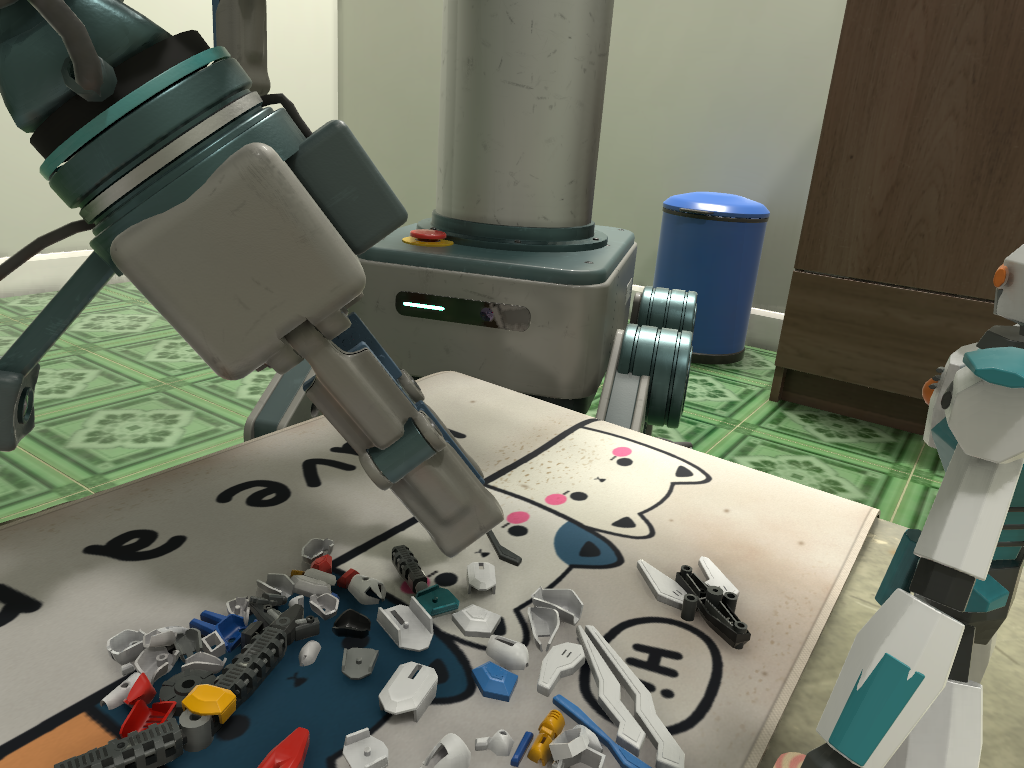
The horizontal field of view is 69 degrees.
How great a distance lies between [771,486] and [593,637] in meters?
0.18

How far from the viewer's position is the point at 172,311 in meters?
0.20

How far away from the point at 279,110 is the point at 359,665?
0.18m

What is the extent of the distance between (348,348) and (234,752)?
0.441ft

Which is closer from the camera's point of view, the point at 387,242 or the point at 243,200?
the point at 243,200

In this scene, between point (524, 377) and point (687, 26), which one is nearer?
point (524, 377)

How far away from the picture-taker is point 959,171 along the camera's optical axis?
1258mm

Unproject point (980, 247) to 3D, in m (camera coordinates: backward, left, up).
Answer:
(-1.266, -0.801, 0.233)

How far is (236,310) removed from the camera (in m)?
0.20

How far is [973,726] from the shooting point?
122 mm

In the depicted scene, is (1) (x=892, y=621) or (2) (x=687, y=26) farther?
(2) (x=687, y=26)

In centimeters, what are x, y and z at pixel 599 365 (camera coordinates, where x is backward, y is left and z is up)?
(-65.1, -7.7, 1.6)

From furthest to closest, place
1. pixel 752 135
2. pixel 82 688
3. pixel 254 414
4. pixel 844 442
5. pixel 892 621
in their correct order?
pixel 752 135 → pixel 844 442 → pixel 254 414 → pixel 82 688 → pixel 892 621

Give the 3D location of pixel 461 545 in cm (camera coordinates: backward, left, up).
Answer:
(-26.3, 1.8, -5.7)

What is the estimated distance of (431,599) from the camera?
0.951 feet

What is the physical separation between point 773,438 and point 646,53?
3.766 feet

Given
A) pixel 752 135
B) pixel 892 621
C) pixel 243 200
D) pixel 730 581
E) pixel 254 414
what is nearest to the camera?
pixel 892 621

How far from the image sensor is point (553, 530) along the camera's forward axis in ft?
1.16

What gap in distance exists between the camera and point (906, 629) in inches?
4.01

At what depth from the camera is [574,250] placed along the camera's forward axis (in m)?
0.69

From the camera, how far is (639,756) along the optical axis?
229mm

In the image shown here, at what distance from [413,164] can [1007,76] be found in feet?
5.69

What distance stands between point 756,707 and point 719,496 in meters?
0.15
